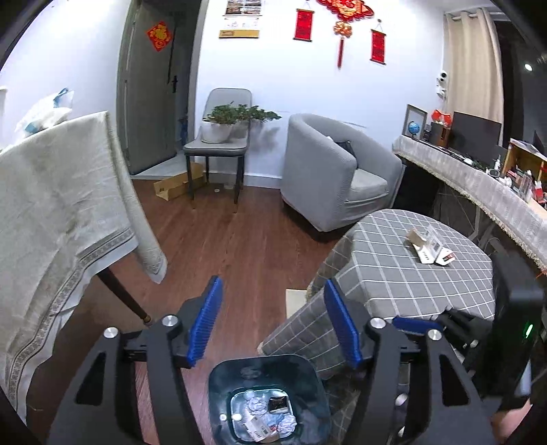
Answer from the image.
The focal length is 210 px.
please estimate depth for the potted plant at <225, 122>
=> approximately 114.2cm
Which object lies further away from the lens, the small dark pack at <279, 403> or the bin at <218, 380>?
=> the small dark pack
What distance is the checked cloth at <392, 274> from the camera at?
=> approximately 27.9cm
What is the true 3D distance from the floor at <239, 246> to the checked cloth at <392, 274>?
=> approximately 90.6cm
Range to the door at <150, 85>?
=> approximately 160.7cm
